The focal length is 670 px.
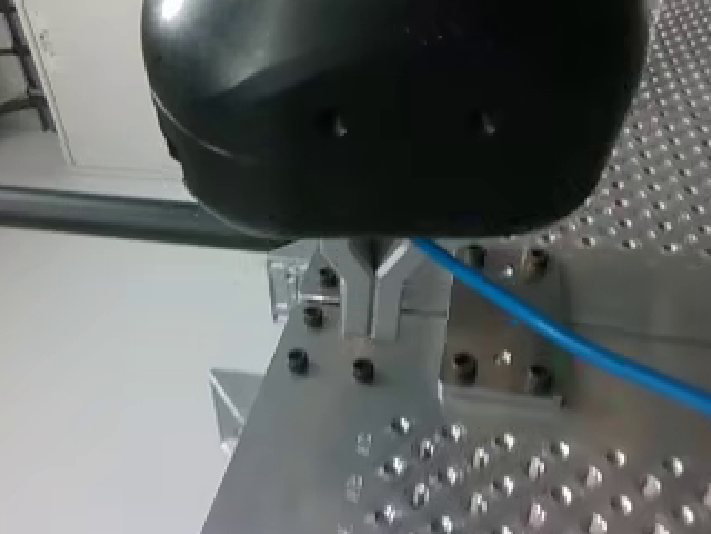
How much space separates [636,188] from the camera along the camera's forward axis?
406mm

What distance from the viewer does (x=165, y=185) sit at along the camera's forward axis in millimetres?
1747

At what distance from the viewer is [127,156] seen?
1759 mm

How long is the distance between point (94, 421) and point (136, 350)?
0.178 meters

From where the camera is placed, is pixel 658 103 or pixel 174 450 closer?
pixel 658 103

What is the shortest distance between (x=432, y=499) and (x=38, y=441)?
107.5 cm

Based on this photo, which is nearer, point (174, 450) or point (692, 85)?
point (692, 85)

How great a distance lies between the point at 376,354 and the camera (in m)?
0.299

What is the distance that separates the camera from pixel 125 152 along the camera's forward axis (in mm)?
1750

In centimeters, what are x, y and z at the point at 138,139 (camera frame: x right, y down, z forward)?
(-55.4, -32.7, 171.6)

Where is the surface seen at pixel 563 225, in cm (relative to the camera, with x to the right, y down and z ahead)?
(11.3, -2.2, 37.6)

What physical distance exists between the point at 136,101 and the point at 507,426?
1.576 meters

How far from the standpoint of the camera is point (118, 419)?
3.792 feet

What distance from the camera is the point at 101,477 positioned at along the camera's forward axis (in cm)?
106.7

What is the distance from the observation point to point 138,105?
1.657 m

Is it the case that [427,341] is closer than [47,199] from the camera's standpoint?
Yes

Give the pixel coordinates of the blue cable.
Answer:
(609, 359)

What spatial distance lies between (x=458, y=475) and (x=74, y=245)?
1497 millimetres
